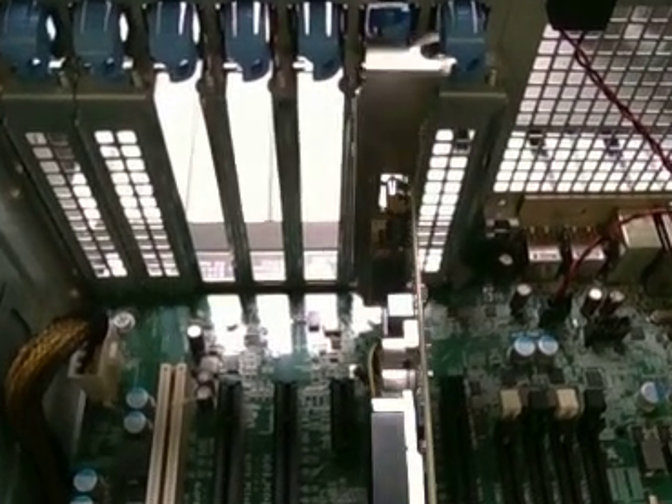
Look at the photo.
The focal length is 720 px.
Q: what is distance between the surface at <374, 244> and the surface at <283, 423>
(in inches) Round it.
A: The distance from the surface at <374, 244> to the surface at <283, 423> is 3 inches.
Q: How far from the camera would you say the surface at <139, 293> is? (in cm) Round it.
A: Along the camera's viewing axis, the surface at <139, 293> is 29 centimeters out.
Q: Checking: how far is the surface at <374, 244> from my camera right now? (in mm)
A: The z-distance from the camera to the surface at <374, 244> is 259 millimeters.
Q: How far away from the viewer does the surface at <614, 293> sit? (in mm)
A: The surface at <614, 293> lies at roughly 283 millimeters from the camera.
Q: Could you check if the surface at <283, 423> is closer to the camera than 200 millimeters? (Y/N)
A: N
